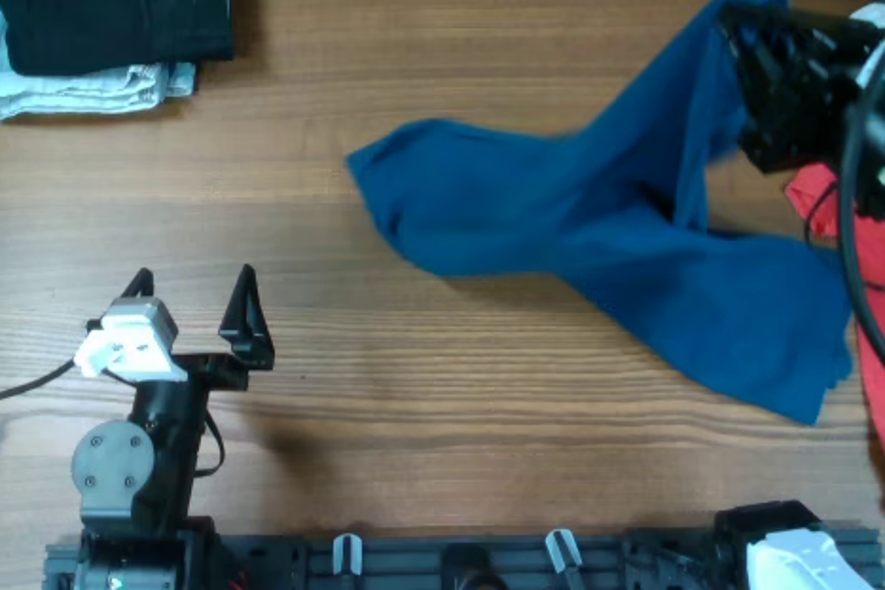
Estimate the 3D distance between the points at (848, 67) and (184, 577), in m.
0.55
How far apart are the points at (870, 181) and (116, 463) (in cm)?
49.4
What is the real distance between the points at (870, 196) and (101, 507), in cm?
50.4
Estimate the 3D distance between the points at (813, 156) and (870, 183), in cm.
3.8
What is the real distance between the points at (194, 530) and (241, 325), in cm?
15.7
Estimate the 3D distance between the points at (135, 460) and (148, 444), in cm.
1.3
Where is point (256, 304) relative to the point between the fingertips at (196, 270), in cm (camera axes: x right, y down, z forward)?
5.6, 2.9, -1.4
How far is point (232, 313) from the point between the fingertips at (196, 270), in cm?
7.9
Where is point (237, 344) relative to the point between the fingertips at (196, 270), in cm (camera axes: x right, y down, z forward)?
4.9, 5.8, -5.5
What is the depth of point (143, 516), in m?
0.60
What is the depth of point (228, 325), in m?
0.69
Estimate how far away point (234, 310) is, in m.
0.70
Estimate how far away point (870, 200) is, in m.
0.42
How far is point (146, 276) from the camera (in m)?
0.76
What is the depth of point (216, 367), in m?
0.68
